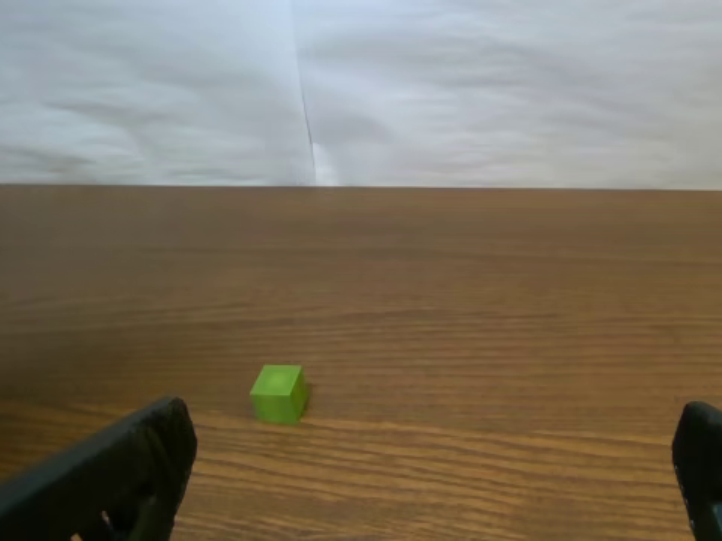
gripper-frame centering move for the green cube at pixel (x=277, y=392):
100 millimeters to the left, 138 millimeters down
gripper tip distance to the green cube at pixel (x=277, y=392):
236 millimeters
